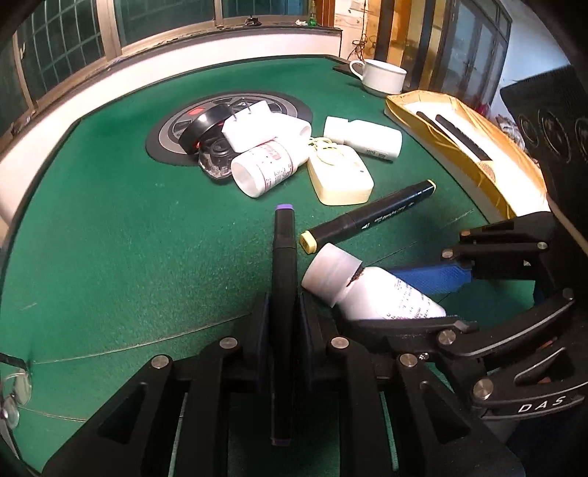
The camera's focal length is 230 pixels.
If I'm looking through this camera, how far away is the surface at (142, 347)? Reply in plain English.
I'd say 10.8 cm.

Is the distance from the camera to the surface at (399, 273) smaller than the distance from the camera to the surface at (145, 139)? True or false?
true

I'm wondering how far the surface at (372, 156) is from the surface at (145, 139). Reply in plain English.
I get 28.6 cm.

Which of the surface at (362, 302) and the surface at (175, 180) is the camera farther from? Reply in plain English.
My answer is the surface at (175, 180).

